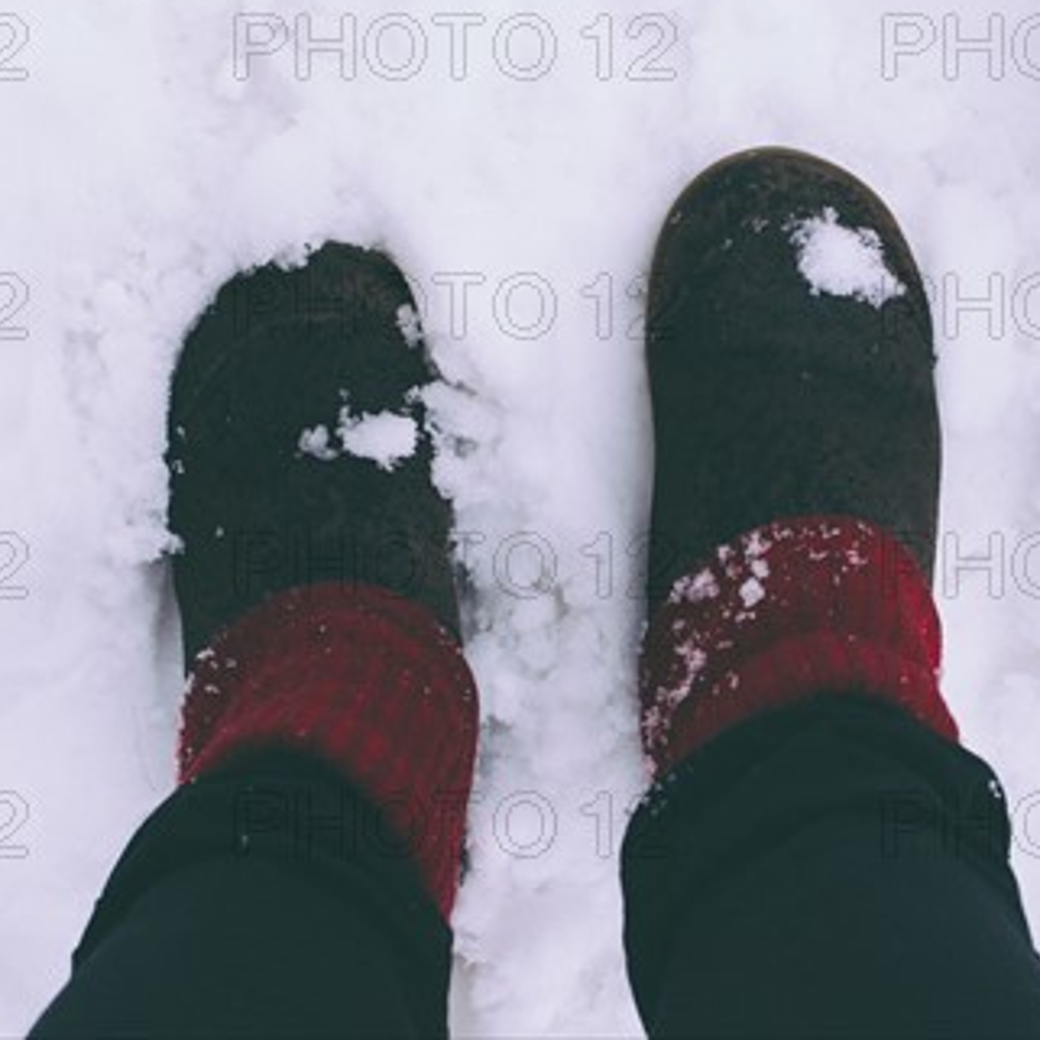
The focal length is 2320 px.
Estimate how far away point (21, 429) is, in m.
0.83
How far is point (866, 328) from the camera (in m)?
0.86
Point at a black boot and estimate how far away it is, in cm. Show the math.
Position in the image: (788, 364)
Endpoints: (782, 150), (792, 516)
Apparent size = √((792 − 782)² + (516 − 150)²) = 366 px
Actual size ≈ 13.6 cm
Distance from the camera = focal length × actual size ÷ apparent size = 2320 × 13.6 ÷ 366 = 86.2 cm
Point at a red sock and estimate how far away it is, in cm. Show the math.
Position in the image: (348, 707)
Endpoints: (221, 630), (468, 782)
Apparent size = √((468 − 221)² + (782 − 630)²) = 290 px
Actual size ≈ 9.8 cm
Distance from the camera = focal length × actual size ÷ apparent size = 2320 × 9.8 ÷ 290 = 78.4 cm
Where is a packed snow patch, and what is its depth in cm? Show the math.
Position in the image: (843, 260)
Endpoints: (795, 225), (895, 296)
Apparent size = √((895 − 795)² + (296 − 225)²) = 123 px
Actual size ≈ 4.6 cm
Distance from the camera = focal length × actual size ÷ apparent size = 2320 × 4.6 ÷ 123 = 86.8 cm
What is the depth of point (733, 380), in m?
0.86
